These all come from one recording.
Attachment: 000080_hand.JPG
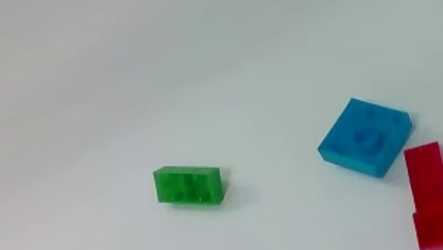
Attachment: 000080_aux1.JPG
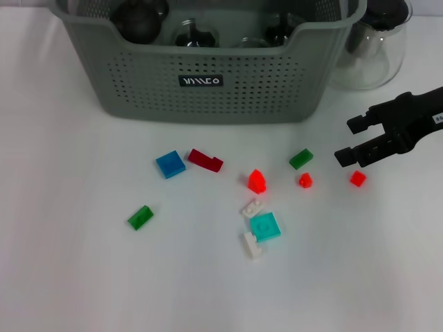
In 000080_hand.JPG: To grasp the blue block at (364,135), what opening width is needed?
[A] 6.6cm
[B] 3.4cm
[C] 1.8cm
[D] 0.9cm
[B]

